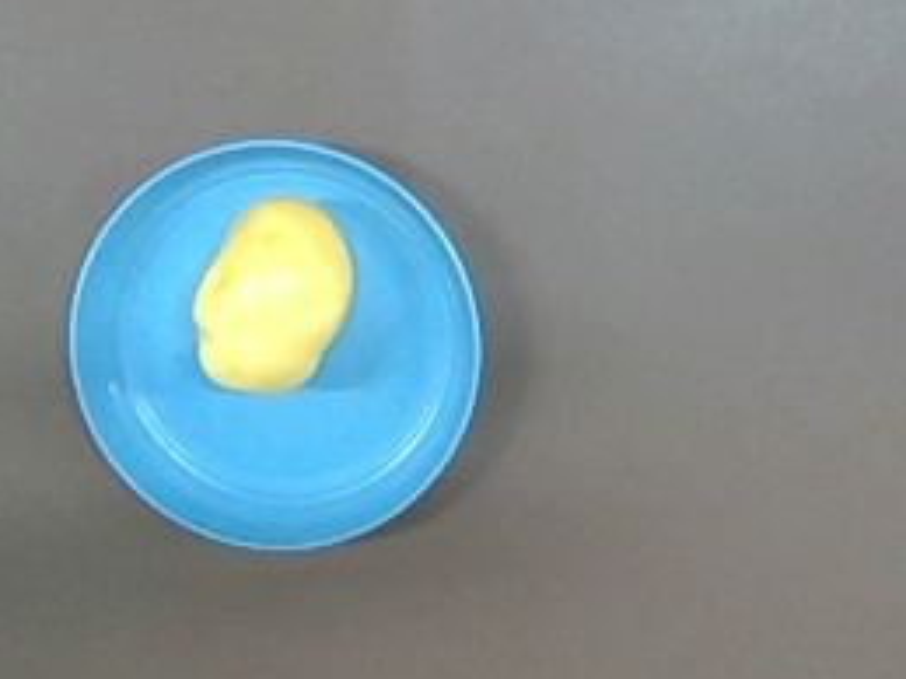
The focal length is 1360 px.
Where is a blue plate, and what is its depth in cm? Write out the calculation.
Position in the image: (309, 467)
Endpoints: (71, 344), (480, 344)
Span in the image = 480 − 71 = 409 px
Real span ≈ 19.7 cm
Distance = focal length × real span ÷ span in the image = 1360 × 19.7 ÷ 409 = 65.5 cm
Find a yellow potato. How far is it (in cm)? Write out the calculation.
Position in the image: (278, 285)
Endpoints: (231, 385), (320, 207)
Span in the image = √((320 − 231)² + (385 − 207)²) = 199 px
Real span ≈ 9.1 cm
Distance = focal length × real span ÷ span in the image = 1360 × 9.1 ÷ 199 = 62.2 cm
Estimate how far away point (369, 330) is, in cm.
66.1
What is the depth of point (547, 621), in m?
0.69
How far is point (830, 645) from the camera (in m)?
0.69
